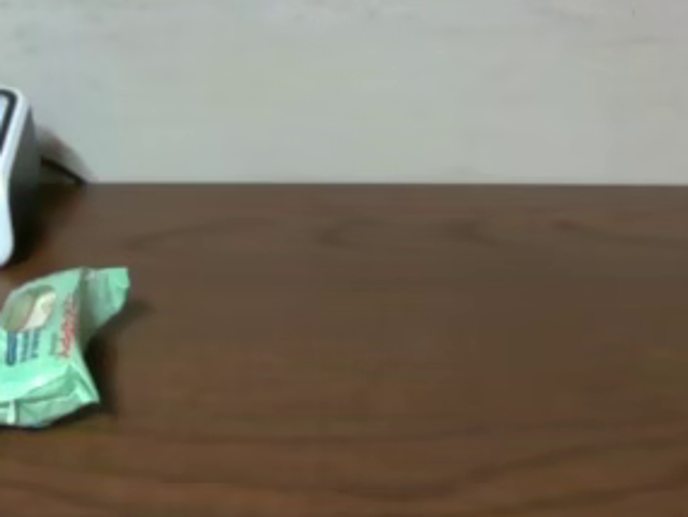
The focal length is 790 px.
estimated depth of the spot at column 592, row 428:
14.5 inches
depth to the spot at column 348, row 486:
13.0 inches
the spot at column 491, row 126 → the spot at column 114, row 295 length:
12.7 inches
